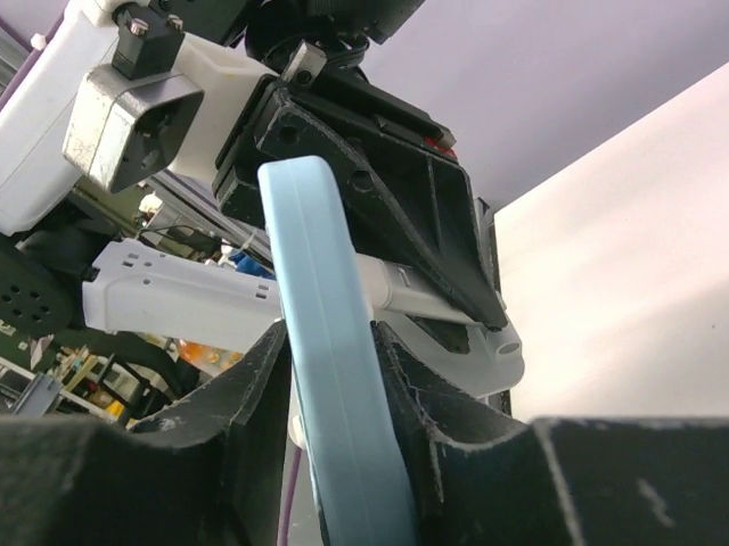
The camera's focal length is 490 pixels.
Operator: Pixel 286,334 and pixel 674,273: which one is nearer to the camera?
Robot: pixel 286,334
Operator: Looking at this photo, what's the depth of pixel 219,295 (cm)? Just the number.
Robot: 35.8
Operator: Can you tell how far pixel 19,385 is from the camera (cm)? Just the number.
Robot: 303.7
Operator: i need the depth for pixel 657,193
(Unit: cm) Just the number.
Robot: 43.4
